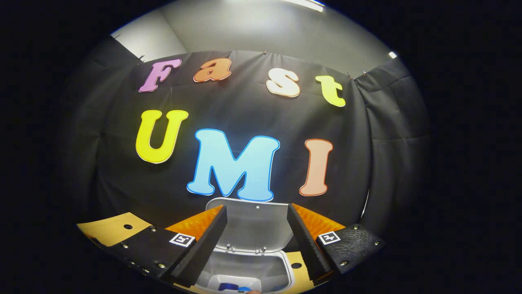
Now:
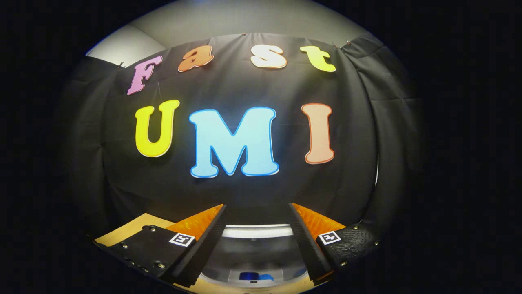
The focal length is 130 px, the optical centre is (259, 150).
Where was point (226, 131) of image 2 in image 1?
[229, 154]
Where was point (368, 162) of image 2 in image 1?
[358, 197]
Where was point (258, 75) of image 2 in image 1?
[270, 102]
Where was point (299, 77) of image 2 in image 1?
[309, 109]
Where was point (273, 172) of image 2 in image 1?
[267, 199]
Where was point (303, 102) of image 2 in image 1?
[307, 136]
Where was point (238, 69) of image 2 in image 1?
[252, 91]
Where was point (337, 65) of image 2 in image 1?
[347, 99]
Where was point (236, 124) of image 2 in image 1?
[240, 149]
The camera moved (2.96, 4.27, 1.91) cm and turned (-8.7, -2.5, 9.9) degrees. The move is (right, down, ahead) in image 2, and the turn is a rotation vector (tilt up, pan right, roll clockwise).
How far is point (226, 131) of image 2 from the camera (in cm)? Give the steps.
Same point in image 1: (229, 154)
Lens distortion: small
With the camera's turn undone = (229, 154) rotated by (8.7, 2.5, -9.9) degrees = (234, 139)
Disparity in x = 234 - 226 = 8 px, too small to triangulate
Estimated depth ≈ 48.3 cm
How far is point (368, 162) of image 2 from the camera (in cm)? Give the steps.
Same point in image 1: (358, 197)
Lens distortion: too large to triangulate
Estimated depth ≈ 51.2 cm
